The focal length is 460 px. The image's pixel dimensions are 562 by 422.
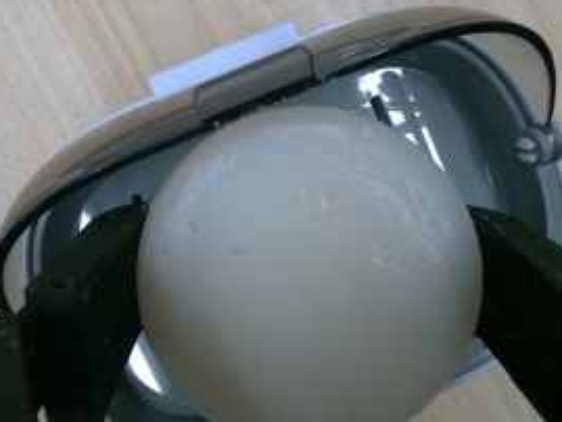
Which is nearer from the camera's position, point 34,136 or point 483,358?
point 34,136

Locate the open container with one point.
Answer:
[542,214]

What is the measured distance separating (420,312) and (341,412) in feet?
0.07

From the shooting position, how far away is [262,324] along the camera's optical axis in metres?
0.08

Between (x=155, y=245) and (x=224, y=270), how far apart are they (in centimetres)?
1.3

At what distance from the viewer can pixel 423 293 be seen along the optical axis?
78mm

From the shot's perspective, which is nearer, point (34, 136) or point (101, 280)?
point (101, 280)

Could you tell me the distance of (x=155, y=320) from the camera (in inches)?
3.20

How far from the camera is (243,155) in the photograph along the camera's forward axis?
0.08m

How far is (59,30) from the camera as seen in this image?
13.6 cm

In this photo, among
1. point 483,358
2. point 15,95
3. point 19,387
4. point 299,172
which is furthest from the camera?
point 483,358

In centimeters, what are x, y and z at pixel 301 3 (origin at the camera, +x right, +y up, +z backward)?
(0.7, 6.6, -14.3)

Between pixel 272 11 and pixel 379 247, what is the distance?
97 millimetres

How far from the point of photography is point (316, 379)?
0.08 metres

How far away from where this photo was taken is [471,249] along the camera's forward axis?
3.23 inches

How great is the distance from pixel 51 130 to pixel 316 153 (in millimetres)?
101

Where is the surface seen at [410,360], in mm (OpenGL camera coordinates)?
(22, -26, -79)

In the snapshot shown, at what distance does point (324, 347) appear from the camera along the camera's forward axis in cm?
7.7
